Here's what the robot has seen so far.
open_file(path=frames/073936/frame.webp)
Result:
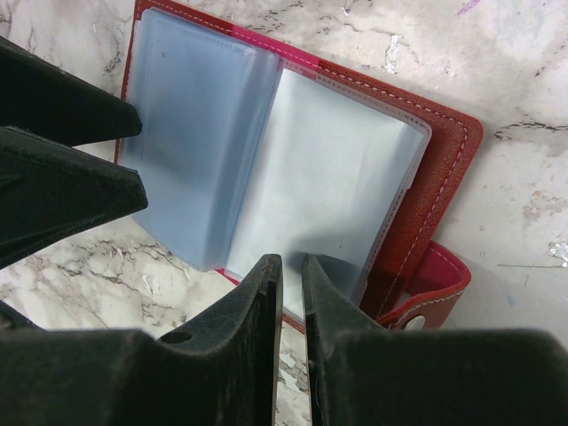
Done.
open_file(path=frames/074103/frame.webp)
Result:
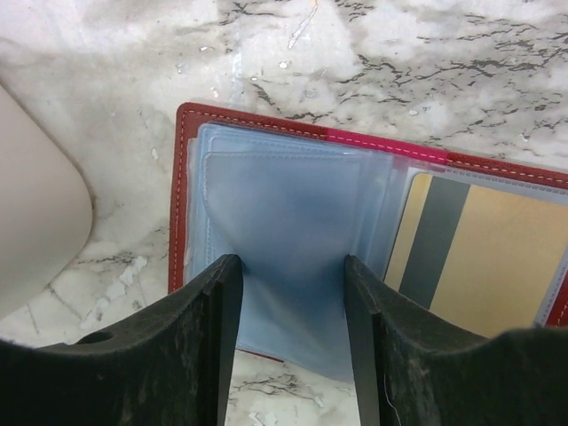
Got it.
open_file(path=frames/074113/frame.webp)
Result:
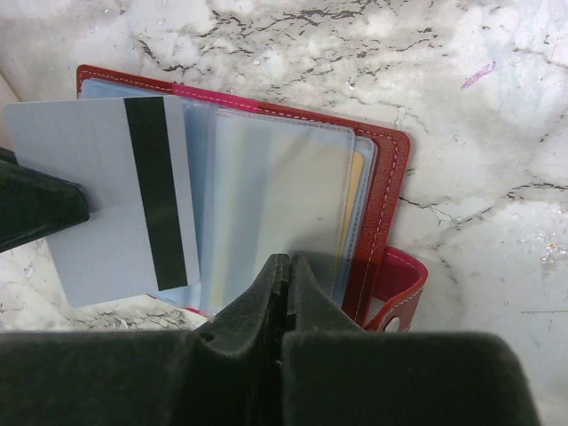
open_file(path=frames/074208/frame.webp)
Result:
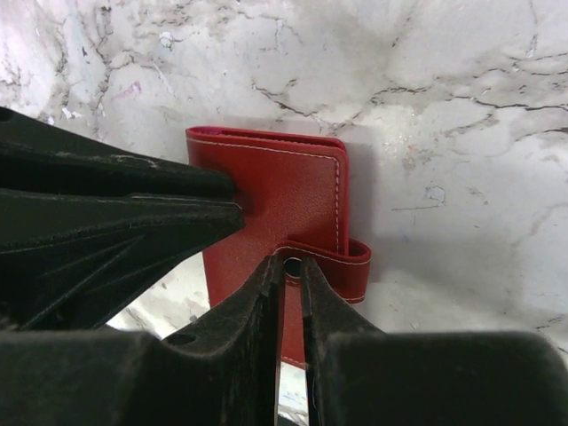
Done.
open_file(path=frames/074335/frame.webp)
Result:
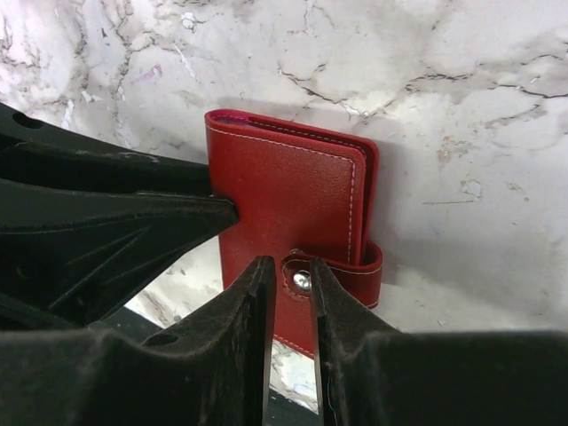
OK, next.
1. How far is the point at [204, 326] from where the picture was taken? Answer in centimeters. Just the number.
8.1
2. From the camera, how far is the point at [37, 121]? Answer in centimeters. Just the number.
15.0
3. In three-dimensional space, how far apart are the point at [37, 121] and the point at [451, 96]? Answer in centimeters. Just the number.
14.9
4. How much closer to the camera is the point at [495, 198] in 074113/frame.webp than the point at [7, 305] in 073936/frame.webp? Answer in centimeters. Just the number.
22.0
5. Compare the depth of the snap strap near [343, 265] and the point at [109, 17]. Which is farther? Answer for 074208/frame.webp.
point at [109, 17]
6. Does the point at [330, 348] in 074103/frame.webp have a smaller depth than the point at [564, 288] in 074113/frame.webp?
no
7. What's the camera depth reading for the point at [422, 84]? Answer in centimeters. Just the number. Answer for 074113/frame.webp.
12.2
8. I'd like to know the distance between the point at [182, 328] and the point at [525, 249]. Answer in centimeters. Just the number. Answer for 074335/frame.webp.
10.8
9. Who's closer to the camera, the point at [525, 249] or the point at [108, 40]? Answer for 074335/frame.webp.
point at [525, 249]
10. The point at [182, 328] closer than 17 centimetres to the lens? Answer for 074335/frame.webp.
yes
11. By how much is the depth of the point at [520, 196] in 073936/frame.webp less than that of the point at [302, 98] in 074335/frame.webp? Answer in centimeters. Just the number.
3.6
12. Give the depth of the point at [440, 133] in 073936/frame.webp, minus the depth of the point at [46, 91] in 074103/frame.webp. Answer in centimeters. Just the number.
-5.2
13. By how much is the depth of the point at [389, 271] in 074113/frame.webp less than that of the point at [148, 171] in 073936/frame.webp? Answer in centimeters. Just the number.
4.3
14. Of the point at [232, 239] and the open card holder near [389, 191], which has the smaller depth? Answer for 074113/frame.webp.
open card holder near [389, 191]
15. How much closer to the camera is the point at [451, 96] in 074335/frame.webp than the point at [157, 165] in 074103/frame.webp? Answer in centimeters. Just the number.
4.8
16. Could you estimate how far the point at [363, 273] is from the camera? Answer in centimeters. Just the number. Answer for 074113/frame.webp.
14.0
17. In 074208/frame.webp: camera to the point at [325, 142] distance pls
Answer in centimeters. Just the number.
14.2
